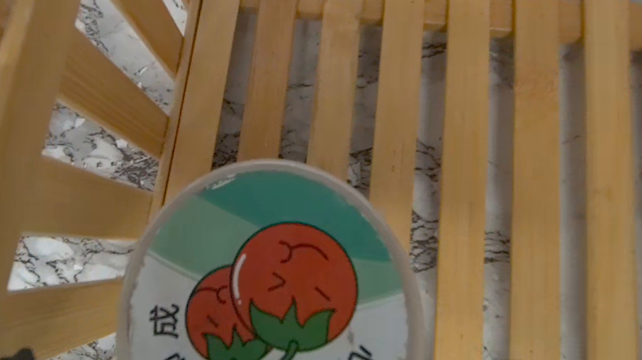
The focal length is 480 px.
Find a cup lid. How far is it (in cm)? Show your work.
Position in the image: (271, 319)
Endpoints: (119, 319), (422, 353)
Size in pixels = sqrt((422 - 119)**2 + (353 - 319)**2) = 305 px
Physical size ~ 8.2 cm
Distance = focal length * physical size / size in pixels = 480 * 8.2 / 305 = 12.9 cm
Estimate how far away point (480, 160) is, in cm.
22.1
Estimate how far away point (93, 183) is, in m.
0.169
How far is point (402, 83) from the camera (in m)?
0.233
